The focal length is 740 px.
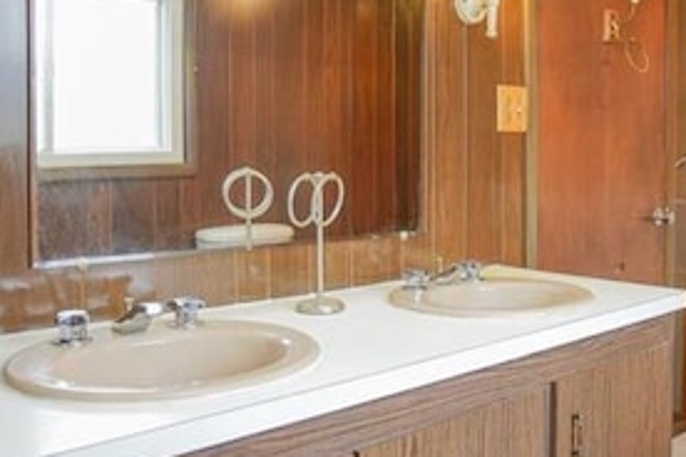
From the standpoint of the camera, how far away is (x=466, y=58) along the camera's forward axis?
7.24ft

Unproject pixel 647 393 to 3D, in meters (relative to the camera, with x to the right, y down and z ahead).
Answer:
(0.75, 0.41, 1.77)

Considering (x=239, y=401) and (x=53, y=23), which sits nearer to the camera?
(x=239, y=401)

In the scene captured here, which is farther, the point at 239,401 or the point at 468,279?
the point at 468,279

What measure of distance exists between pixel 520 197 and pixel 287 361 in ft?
4.49

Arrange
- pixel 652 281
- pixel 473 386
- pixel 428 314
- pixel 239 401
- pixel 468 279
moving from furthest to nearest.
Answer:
pixel 652 281, pixel 468 279, pixel 428 314, pixel 473 386, pixel 239 401

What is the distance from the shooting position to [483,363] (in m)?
1.39

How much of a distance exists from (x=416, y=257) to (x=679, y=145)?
159 centimetres

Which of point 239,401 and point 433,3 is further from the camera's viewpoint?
point 433,3

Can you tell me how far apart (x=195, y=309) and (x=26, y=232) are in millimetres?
352

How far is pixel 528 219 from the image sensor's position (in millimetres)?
2418

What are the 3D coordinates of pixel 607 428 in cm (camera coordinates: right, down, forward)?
(61, 46, 167)

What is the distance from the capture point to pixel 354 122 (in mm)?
2003

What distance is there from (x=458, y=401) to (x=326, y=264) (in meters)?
0.67

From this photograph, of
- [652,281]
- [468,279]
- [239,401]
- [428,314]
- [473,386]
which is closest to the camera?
[239,401]

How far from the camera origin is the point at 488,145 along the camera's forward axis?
2.29 metres

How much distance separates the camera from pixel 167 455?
1.03 m

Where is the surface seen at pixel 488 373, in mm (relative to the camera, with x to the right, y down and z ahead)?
(287, 278, 1429)

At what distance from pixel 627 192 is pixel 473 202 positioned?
0.90 metres

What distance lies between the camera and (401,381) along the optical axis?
1.26 metres

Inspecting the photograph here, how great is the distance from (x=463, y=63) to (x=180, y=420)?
4.93 ft

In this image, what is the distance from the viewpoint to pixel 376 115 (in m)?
2.04

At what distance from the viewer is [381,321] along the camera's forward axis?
63.1 inches
